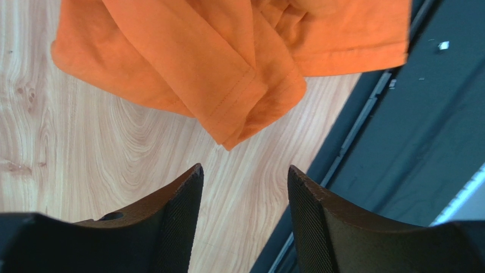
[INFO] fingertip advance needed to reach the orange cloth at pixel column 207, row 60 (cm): 6
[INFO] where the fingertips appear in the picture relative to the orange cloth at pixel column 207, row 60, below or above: below
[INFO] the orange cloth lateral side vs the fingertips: left
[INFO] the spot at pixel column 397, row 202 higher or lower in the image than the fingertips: lower
